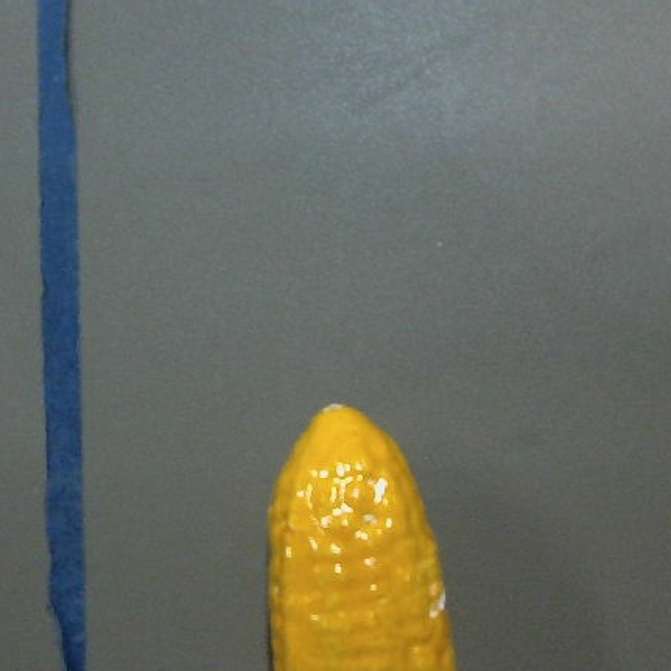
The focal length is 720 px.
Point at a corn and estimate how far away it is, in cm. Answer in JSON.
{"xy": [363, 656], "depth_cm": 14.0}
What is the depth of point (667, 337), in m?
0.177
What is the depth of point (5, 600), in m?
0.186
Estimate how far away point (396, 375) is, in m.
0.180
